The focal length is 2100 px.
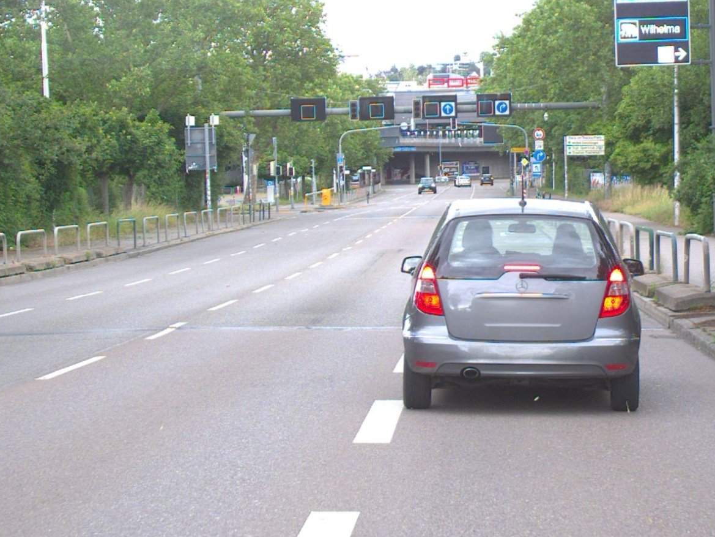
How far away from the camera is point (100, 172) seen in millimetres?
71339

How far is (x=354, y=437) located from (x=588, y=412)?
7.83ft

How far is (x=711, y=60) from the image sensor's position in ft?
219

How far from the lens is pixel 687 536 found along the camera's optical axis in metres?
9.59

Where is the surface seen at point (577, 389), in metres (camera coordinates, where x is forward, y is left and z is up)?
(14.58, -1.53, -0.84)

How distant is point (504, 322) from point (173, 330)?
37.3 feet

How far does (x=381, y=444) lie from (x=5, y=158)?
52.0m

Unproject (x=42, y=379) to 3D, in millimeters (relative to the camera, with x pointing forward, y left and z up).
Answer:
(18421, 2757, -963)

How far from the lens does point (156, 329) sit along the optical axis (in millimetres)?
25566

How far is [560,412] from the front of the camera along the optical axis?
15219 millimetres

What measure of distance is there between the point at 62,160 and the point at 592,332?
57.0m

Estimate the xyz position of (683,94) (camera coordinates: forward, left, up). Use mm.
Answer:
(72638, -11343, 6012)

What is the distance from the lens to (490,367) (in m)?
14.3

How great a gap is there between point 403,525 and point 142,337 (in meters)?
14.5

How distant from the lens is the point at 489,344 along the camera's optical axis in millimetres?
14395

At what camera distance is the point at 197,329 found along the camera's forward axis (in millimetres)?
25431

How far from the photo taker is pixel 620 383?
14.5 meters
